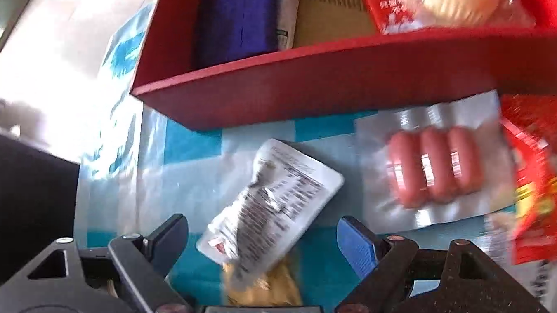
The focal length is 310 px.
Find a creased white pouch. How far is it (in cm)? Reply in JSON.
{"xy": [276, 201], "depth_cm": 16.7}
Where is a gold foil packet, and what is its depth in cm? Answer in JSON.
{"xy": [263, 288], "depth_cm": 15.9}
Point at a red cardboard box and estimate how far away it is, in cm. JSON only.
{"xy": [342, 85], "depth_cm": 15.0}
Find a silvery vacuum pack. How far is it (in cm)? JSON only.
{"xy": [437, 168], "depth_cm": 13.4}
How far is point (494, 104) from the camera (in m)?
0.129
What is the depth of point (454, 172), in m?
0.131
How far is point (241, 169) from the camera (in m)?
0.199
